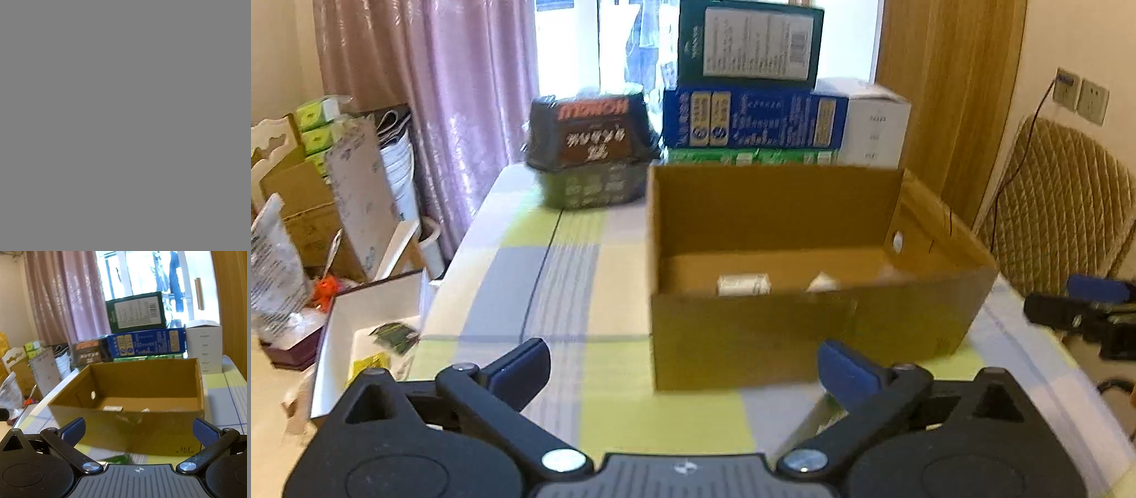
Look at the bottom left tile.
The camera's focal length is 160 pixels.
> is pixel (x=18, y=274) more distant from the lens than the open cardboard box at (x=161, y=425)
Yes.
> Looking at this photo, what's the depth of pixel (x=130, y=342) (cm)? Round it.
58 cm.
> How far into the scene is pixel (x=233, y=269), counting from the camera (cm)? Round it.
49 cm.
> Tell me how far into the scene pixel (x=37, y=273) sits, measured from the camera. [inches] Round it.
60 in.
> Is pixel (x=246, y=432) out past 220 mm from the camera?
Yes.
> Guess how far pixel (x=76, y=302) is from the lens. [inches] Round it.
62 in.
